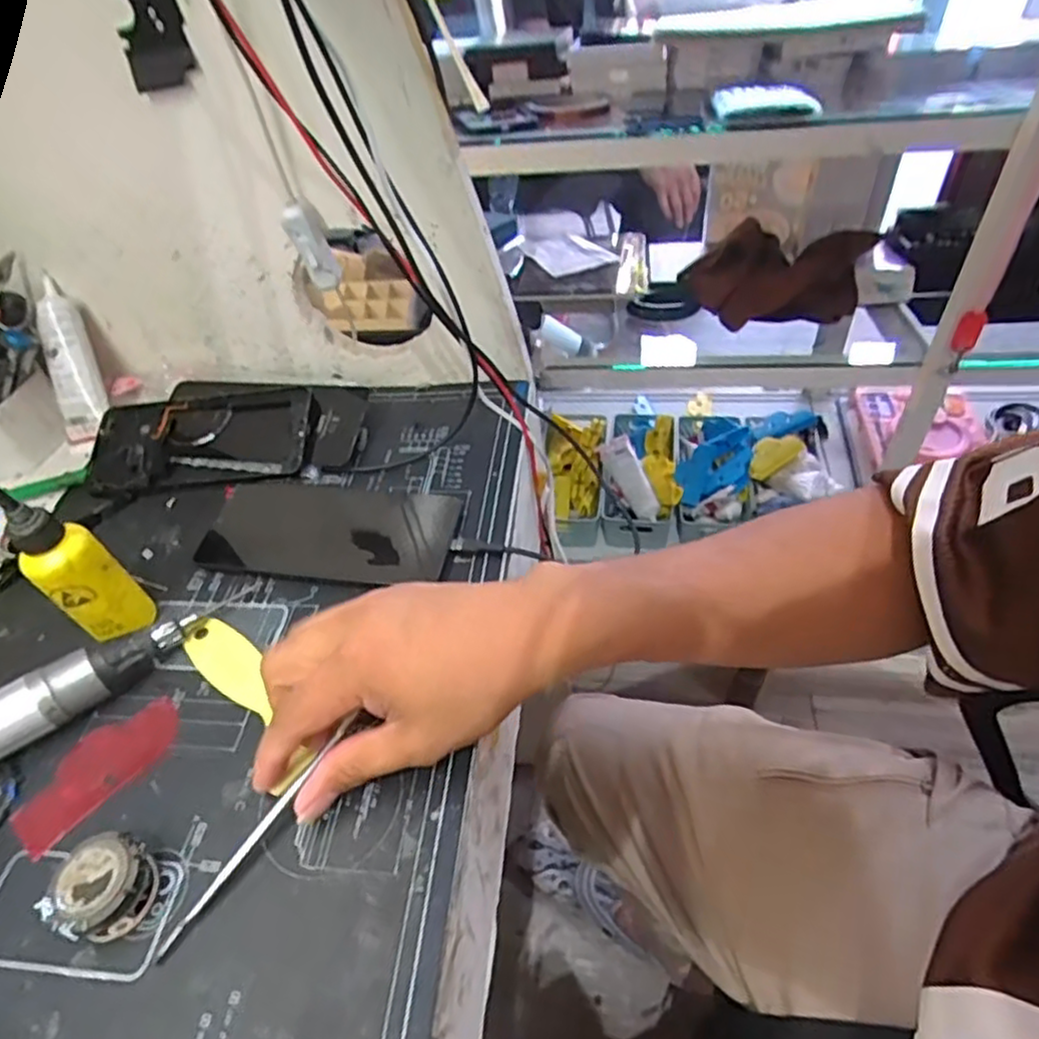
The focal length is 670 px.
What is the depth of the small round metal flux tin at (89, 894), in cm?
29.7
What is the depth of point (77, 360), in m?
0.495
